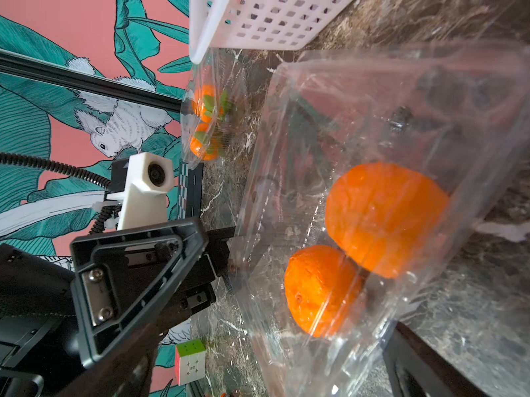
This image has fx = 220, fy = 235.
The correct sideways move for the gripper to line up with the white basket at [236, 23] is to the left.
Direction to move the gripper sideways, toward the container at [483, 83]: right.
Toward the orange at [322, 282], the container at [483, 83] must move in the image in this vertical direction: down.
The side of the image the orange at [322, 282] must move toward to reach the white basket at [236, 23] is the left.
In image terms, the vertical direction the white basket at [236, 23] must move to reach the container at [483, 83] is down.
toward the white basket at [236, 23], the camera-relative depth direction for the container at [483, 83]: farther
